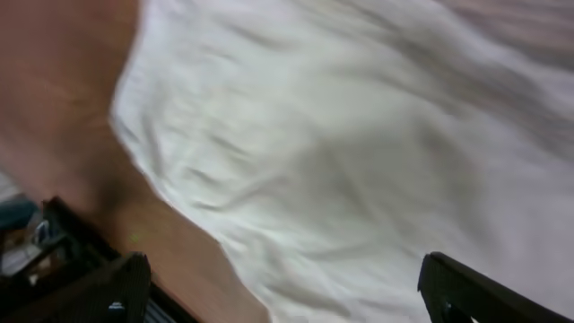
How far in the gripper's pointing direction does the creased pale cloth seen at 341,144 lie beyond the fingertips? Report lengths in centimetres. 12.7 cm
If I wanted my jaws lined up with the creased pale cloth seen at 341,144, how far would I slide sideways? Report lengths in centimetres. right 4.1 cm
